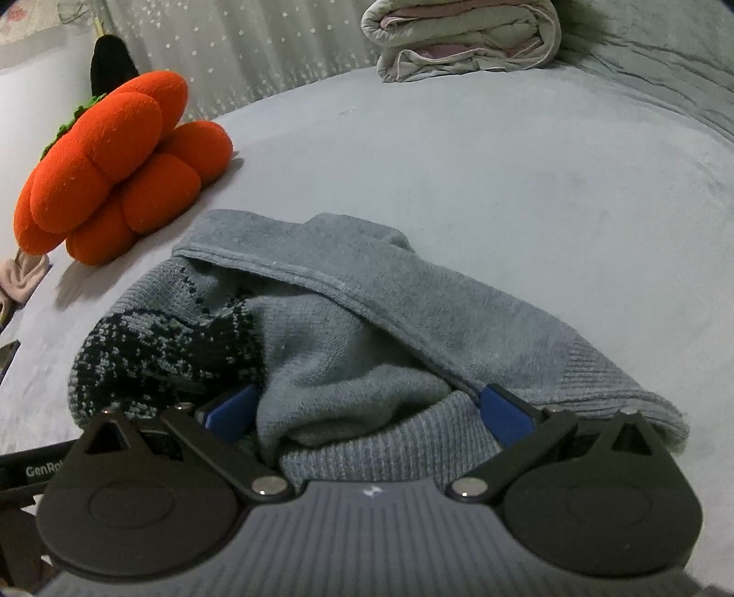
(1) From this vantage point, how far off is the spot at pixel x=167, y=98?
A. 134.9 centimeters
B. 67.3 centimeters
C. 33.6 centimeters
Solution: C
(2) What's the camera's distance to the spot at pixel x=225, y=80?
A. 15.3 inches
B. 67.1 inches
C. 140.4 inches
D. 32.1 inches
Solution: B
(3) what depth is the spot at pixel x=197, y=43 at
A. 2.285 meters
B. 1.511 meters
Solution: B
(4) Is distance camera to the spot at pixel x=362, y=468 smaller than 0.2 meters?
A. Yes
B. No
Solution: A
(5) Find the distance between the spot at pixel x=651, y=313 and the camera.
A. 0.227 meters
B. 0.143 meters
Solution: B
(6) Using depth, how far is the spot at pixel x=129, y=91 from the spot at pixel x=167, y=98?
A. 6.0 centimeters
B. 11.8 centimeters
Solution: A
